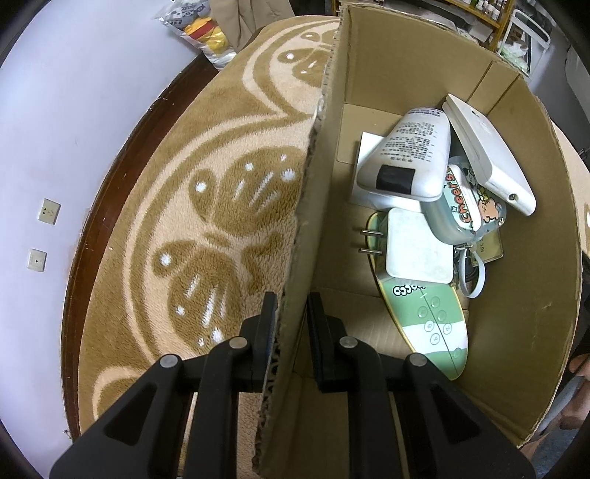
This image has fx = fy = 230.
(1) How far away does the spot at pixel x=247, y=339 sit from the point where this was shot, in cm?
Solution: 8.3 centimeters
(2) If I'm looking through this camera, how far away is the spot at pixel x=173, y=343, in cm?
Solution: 16.9 centimeters
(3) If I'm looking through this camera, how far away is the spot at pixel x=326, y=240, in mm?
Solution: 155 millimeters
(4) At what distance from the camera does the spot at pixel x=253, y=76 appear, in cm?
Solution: 22.9 centimeters
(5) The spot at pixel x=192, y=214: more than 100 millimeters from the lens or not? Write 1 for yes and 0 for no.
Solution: 1
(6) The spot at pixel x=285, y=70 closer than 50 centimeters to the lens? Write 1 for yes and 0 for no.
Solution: 1
